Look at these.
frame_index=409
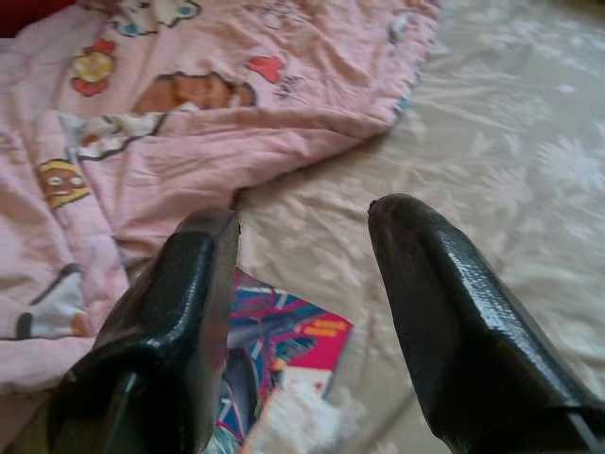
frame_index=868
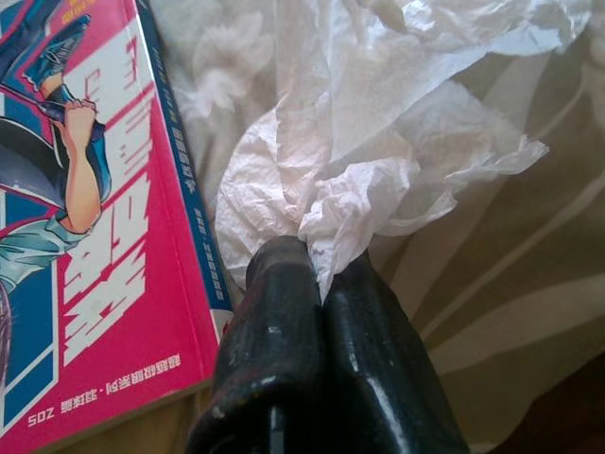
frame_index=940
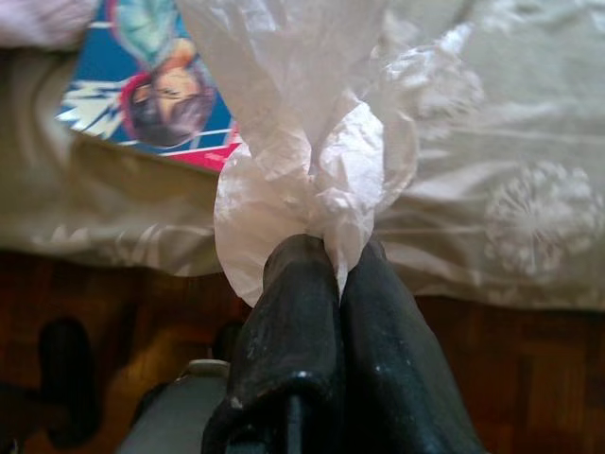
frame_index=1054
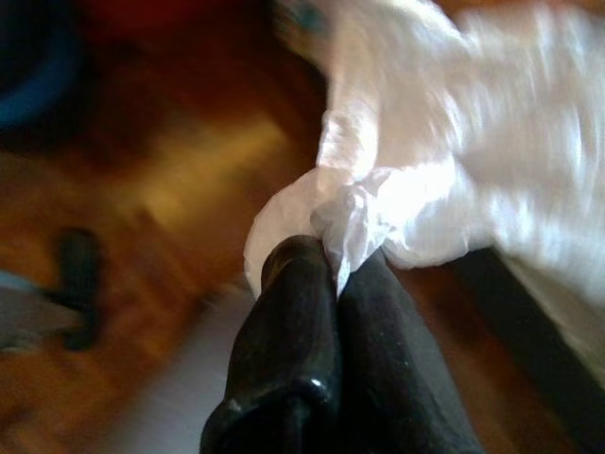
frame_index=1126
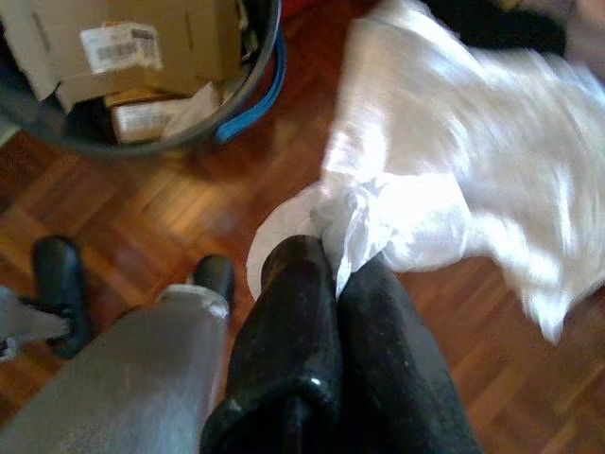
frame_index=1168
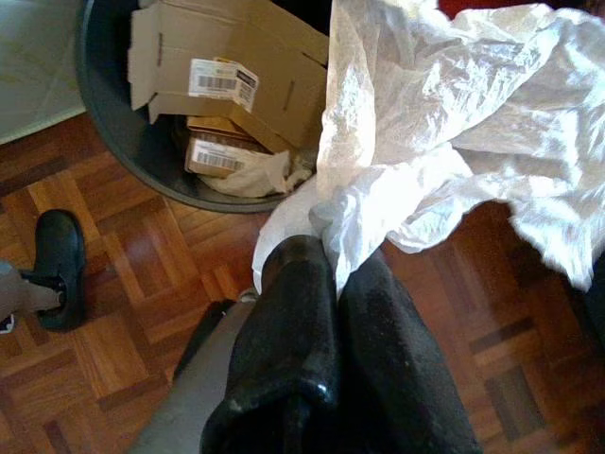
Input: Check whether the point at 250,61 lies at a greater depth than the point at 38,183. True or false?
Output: false
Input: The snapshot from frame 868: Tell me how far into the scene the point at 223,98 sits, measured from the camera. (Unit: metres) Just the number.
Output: 0.136
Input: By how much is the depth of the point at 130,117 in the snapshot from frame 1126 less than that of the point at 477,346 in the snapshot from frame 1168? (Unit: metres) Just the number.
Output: 0.237
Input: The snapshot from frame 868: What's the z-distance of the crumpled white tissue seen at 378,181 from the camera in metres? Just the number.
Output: 0.083
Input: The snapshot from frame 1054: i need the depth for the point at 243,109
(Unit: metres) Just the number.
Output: 0.879
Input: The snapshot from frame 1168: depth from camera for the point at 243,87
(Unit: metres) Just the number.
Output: 0.484
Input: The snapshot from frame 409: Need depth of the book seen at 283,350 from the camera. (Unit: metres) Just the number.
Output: 0.336
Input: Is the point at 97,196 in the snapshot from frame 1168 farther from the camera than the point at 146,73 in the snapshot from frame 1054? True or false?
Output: false
